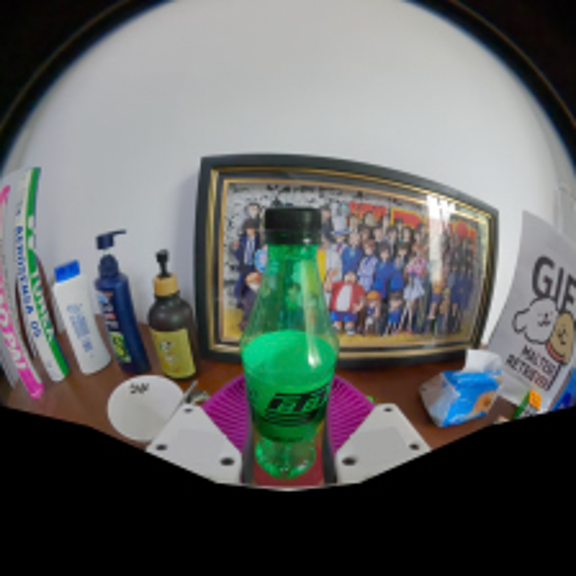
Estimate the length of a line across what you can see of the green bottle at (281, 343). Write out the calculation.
True size ≈ 4.5 cm
Edge pixels: (240, 343), (338, 343)
Apparent size = 338 − 240 = 98 px
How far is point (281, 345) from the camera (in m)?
0.092
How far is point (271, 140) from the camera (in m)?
0.345
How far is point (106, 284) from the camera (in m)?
0.250
